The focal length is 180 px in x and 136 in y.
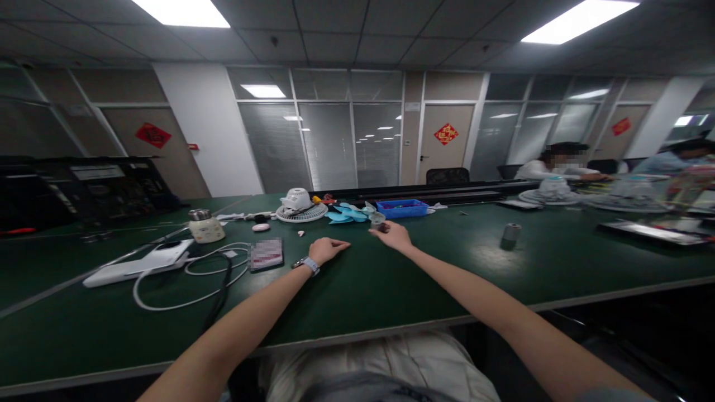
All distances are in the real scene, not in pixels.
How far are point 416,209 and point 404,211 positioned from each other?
0.053 meters

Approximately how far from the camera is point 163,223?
0.762m

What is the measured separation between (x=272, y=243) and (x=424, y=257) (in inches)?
17.36

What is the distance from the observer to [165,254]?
42.2 cm

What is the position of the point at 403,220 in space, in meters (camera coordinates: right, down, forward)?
(0.185, 0.095, 0.737)

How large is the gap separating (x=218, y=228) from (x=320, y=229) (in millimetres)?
326

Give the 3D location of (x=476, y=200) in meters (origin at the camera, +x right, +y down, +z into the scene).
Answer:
(0.604, -0.024, 0.900)

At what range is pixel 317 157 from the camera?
11.064 ft

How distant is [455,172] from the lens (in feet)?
5.497

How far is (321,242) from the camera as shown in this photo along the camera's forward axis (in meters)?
0.437

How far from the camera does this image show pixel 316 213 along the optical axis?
2.424 feet

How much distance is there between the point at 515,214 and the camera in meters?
0.759

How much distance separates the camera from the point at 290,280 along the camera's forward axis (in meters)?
0.304

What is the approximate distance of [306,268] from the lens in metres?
0.353

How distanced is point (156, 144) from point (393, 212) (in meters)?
3.572

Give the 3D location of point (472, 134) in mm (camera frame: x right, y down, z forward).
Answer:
(2081, -1694, 3228)

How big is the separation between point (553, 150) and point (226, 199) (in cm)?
277.2
